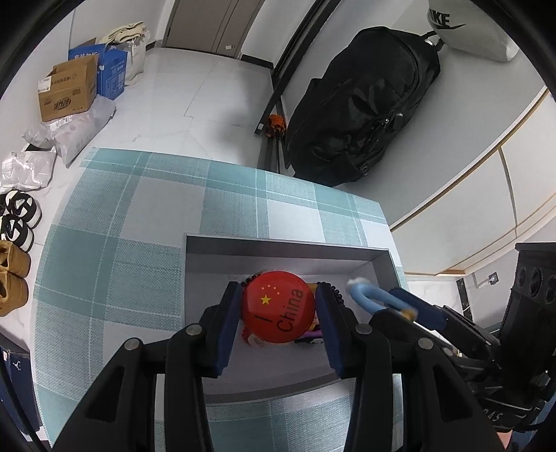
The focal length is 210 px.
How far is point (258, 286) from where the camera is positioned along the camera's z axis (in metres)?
0.117

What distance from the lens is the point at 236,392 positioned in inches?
5.12

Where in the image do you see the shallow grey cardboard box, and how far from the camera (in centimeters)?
(278, 243), 14.3 centimeters

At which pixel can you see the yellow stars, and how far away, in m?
(278, 308), 0.111 m

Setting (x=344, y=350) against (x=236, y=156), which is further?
(x=236, y=156)

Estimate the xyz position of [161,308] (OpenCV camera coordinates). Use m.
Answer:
(-0.089, 0.055, 0.142)

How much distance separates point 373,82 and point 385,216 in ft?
0.913

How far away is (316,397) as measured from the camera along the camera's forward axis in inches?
5.92

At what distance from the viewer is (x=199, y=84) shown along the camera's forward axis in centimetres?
109.2

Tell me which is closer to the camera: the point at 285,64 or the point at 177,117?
the point at 177,117

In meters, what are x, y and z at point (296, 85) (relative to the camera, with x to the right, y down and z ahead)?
(0.105, -0.838, 0.968)

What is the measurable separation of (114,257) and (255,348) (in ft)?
0.456

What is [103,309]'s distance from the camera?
0.117 m

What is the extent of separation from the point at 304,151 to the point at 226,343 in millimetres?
460

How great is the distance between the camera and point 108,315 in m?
0.118

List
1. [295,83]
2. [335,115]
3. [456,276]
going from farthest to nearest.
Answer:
[456,276] → [295,83] → [335,115]

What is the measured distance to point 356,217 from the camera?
296 mm

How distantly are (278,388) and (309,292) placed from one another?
6.3cm

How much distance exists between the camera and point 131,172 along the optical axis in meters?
0.181
